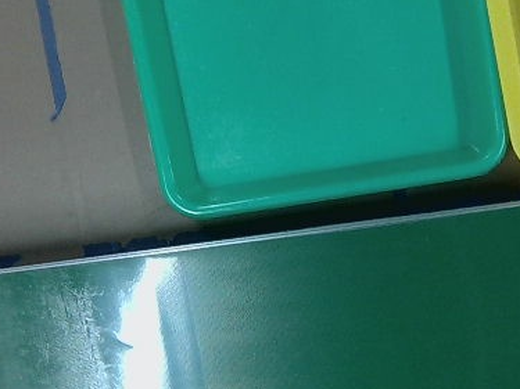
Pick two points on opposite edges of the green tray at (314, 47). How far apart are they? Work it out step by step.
Physical span ~ 24.6 cm
Opposite edges: (138, 67), (486, 12)
Apparent span = sqrt((486 - 138)**2 + (67 - 12)**2) = 352 px
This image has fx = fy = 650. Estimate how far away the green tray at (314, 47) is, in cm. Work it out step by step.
Distance = focal length * physical span / apparent span = 650 * 24.6 / 352 = 45.4 cm
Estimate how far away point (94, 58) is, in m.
0.48
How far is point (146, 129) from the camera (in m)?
0.48
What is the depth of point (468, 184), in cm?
48.0
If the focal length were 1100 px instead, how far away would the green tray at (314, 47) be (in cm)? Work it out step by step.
Distance = focal length * physical span / apparent span = 1100 * 24.6 / 352 = 76.9 cm
